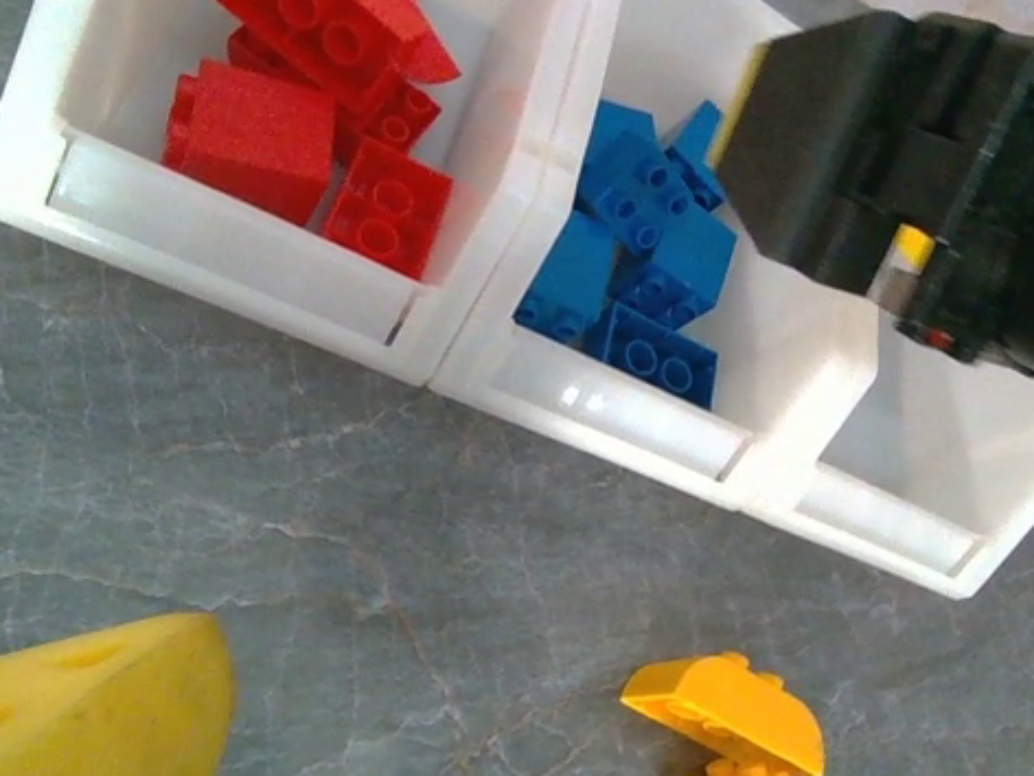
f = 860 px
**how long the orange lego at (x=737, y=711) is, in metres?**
0.063

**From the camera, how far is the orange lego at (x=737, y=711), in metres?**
0.269

